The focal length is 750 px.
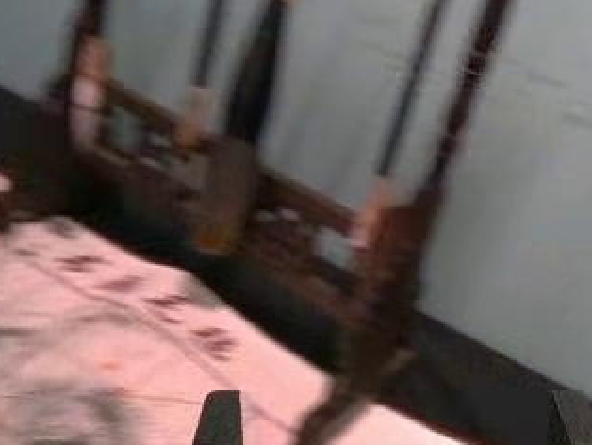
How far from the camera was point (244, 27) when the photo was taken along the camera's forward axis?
535 mm

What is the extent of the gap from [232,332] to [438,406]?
0.124 meters

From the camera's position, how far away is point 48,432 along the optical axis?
0.344m

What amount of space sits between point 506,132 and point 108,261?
261 mm

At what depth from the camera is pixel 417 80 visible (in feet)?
1.067

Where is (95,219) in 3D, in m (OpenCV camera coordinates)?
(-0.136, -0.003, 0.520)

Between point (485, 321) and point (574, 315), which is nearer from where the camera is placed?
point (574, 315)

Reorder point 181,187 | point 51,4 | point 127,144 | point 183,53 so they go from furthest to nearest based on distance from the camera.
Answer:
point 51,4, point 183,53, point 127,144, point 181,187

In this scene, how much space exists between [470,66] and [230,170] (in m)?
0.135

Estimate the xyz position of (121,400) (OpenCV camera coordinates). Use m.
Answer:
(-0.083, 0.085, 0.370)

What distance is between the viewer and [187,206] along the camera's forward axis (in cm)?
44.2

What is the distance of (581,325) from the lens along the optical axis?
45.3cm

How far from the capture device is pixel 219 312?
44.8cm

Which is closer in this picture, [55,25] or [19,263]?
[19,263]

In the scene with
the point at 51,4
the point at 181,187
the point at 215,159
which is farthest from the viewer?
the point at 51,4

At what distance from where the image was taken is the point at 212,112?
570 millimetres

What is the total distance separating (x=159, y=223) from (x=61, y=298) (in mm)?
111

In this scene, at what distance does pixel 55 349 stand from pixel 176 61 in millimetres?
267

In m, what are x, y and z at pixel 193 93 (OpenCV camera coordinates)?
(-0.055, -0.071, 0.407)

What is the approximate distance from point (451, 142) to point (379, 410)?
161 mm

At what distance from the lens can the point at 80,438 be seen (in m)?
0.345

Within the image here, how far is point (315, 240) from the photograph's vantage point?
1.298 feet

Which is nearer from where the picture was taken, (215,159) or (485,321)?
(215,159)
